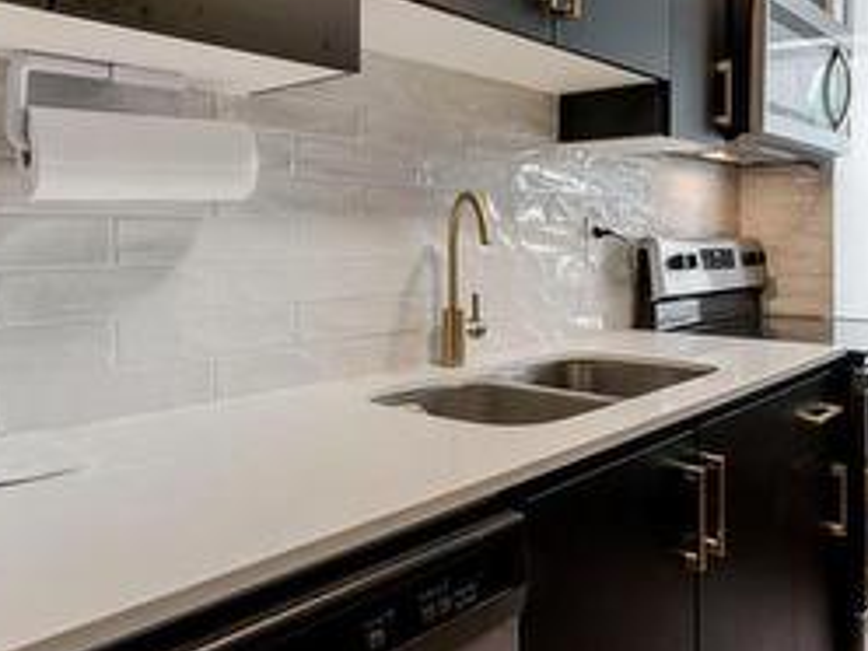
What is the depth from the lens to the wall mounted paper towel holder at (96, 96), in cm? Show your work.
Edges: (9, 148), (198, 90)
Actual span across the line of sight ~ 25.1 cm
Apparent span = sqrt((198 - 9)**2 + (148 - 90)**2) = 198 px
Focal length ~ 790 px
Distance = focal length * actual span / apparent span = 790 * 25.1 / 198 = 100.1 cm
